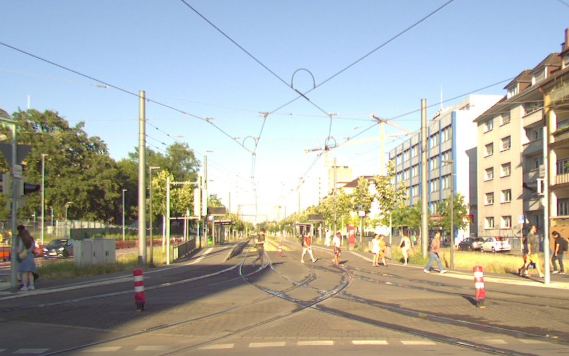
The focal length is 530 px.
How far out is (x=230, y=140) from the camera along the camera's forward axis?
22159 millimetres

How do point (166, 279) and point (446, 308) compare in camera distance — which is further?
point (166, 279)

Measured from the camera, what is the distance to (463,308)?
10700mm

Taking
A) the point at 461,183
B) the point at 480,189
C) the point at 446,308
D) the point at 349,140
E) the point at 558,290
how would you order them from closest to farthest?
the point at 446,308, the point at 558,290, the point at 349,140, the point at 480,189, the point at 461,183

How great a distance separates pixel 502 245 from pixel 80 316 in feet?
143

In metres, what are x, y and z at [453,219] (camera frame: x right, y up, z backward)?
(19.51, -4.56, -60.09)

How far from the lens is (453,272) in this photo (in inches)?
841

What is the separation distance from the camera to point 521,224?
46155mm

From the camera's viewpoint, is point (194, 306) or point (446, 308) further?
point (194, 306)

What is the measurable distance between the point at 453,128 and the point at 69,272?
60.1 meters

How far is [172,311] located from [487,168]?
5573 cm

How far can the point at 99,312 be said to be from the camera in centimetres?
1118

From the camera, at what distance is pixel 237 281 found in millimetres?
18422

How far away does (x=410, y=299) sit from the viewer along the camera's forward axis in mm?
12548

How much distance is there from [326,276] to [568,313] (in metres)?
11.1

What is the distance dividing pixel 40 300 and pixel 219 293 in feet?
14.5

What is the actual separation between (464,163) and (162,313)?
65.8 m

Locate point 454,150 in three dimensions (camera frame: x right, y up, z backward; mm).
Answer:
(22929, 3575, -70854)

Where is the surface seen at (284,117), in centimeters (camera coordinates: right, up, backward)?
(5, 191, -1774)

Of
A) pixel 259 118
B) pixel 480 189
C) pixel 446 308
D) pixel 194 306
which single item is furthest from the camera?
pixel 480 189

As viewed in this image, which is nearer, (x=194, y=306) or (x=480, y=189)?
(x=194, y=306)

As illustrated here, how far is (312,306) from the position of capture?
455 inches

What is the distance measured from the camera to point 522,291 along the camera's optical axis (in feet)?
45.0
